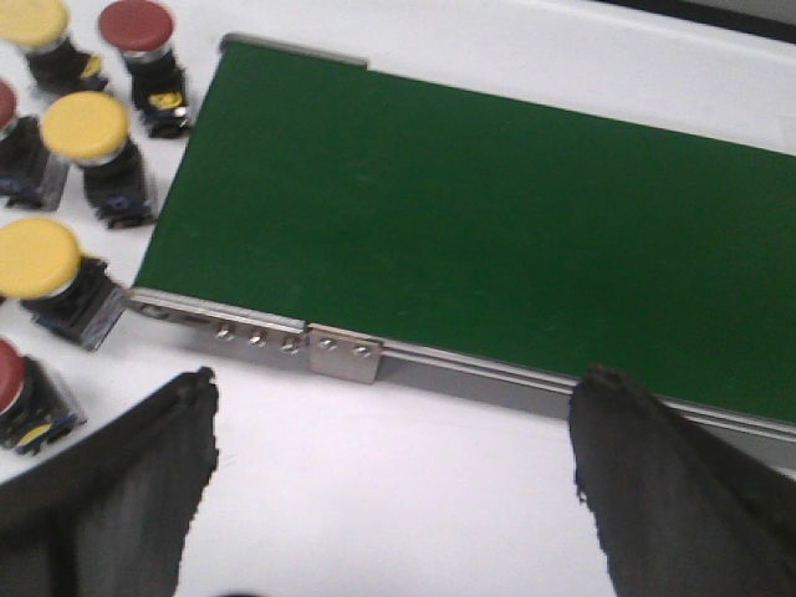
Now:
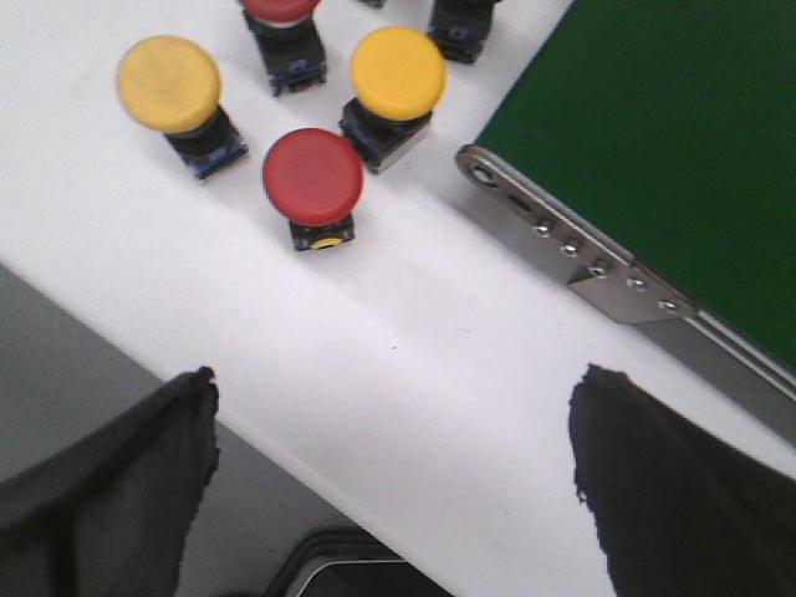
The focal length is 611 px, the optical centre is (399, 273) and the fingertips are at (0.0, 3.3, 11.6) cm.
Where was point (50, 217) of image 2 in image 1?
out of view
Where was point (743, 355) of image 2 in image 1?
[442, 362]
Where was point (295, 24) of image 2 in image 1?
out of view
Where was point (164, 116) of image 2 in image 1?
out of view
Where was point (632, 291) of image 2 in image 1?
[330, 351]
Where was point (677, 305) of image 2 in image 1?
[365, 346]
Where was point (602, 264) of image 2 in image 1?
[290, 340]
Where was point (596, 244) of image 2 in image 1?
[267, 326]
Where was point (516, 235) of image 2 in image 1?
[244, 349]
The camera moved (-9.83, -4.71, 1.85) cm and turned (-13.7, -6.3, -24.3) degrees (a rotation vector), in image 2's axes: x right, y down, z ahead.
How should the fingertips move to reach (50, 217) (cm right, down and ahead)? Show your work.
Same point in image 1: out of view, so can't triangulate
Estimated depth: about 29.1 cm
Right of the camera: about -16.4 cm
Down from the camera: about -2.6 cm
Offset = (right, down, depth) - fingertips = (-16.4, -2.6, 29.1) - (0.0, 3.3, 11.6) = (-16.4, -5.9, 17.5) cm
If I closed now, would that point be between the fingertips? no
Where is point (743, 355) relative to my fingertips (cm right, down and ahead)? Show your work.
Same point in image 1: (442, 362)
Lens distortion: small
Corrected for the turn = (442, 362) rotated by (13.7, 6.3, 24.3) degrees = (498, 244)
Disparity in x = 498 - 743 = -245 px
Pixels from centre = 498 - 399 = 99 px
Depth = (focal length * move right - pixels from centre * move ahead) / disparity = (611 * (-9.83) - 99 * 1.85) / (-245) = (-6006.13 - 183.15) / (-245) = -6189.28 / (-245) = 25.3 cm
Right of the camera: about 14.1 cm
Down from the camera: about 3.3 cm
Offset = (right, down, depth) - fingertips = (14.1, 3.3, 25.3) - (0.0, 3.3, 11.6) = (14.1, 0.0, 13.7) cm
If I closed now, would that point be between the fingertips? no
